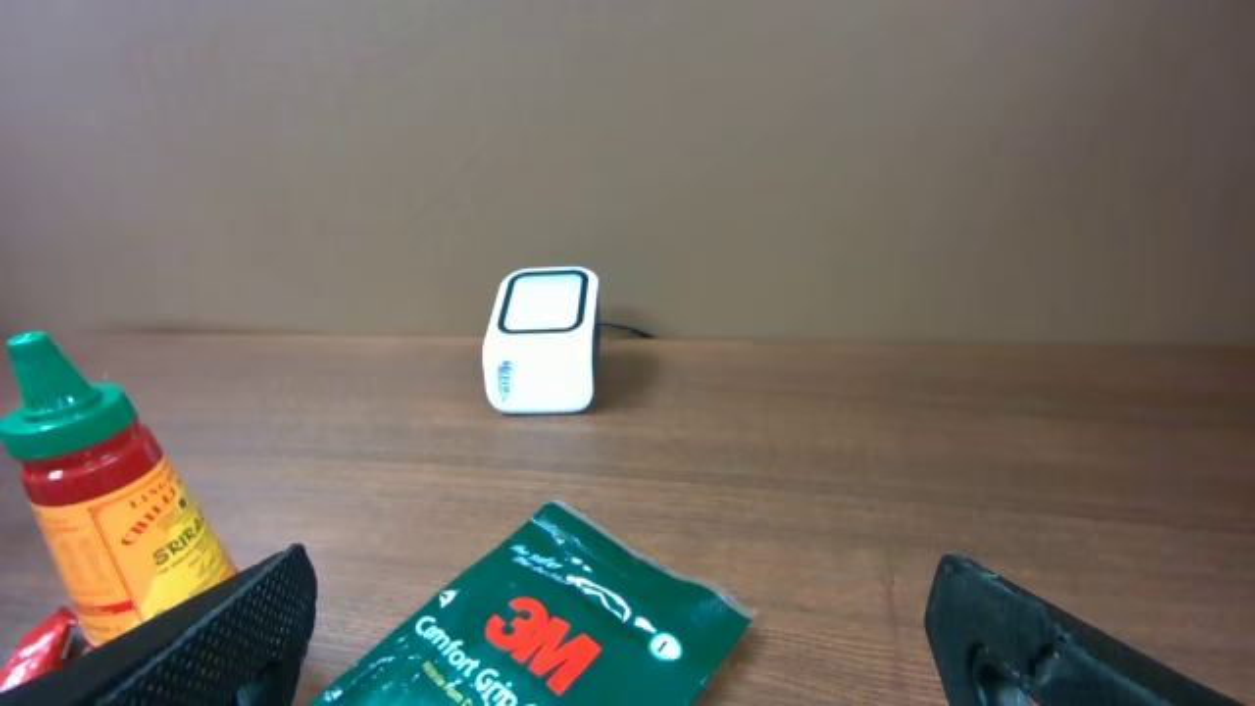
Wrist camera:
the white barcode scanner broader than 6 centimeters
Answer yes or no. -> yes
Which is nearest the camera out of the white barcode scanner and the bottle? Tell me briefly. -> That's the bottle.
